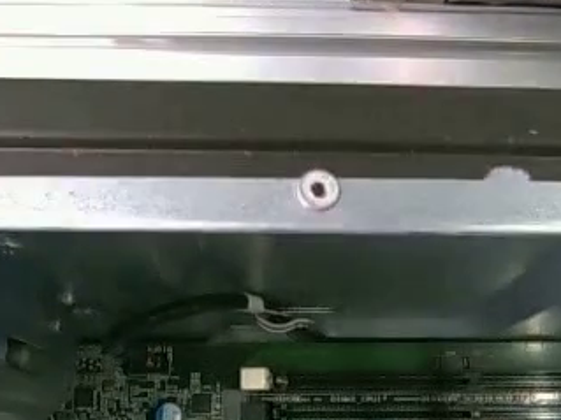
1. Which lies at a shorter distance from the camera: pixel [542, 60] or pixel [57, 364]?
Pixel [57, 364].
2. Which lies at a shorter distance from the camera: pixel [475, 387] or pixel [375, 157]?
Pixel [375, 157].
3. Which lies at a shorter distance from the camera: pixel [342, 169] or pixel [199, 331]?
Pixel [342, 169].
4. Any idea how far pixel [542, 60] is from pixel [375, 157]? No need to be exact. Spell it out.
Twenty-three centimetres.
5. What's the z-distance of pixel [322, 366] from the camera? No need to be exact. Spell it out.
Twenty-three centimetres.
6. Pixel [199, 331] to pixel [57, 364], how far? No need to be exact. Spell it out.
Five centimetres.
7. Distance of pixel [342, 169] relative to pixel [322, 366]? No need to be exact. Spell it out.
Fifteen centimetres.
